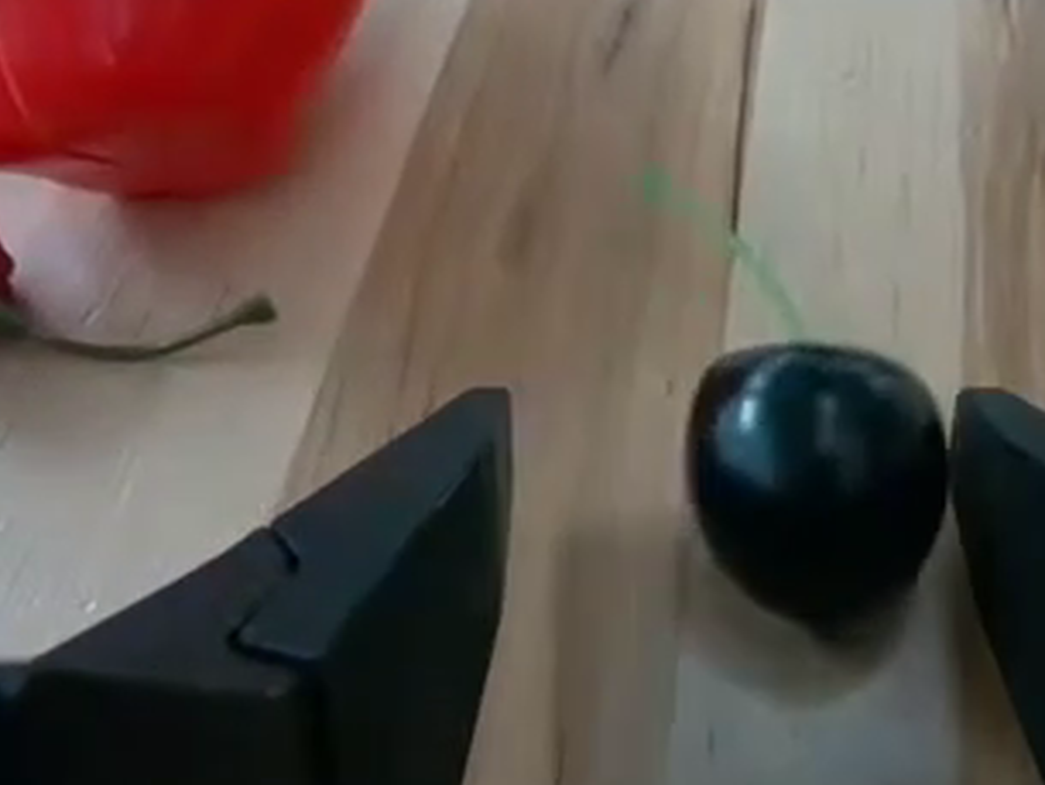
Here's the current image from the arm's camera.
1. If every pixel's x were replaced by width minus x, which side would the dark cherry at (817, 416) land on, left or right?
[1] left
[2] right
[1] left
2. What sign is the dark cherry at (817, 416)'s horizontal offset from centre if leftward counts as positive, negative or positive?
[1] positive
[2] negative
[2] negative
